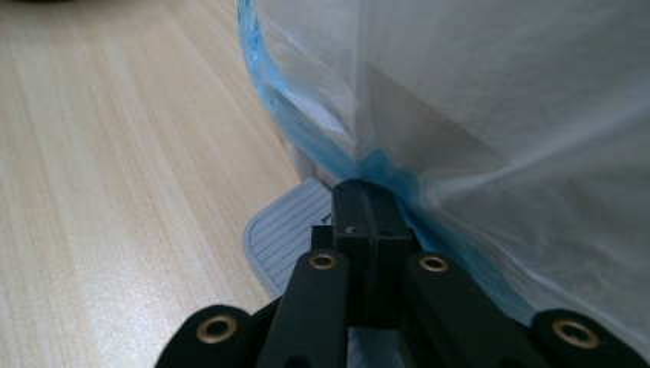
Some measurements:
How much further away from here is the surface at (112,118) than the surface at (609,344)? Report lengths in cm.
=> 9.8 cm
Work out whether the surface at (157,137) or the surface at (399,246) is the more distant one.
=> the surface at (157,137)
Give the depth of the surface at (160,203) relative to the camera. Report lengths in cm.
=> 12.6 cm
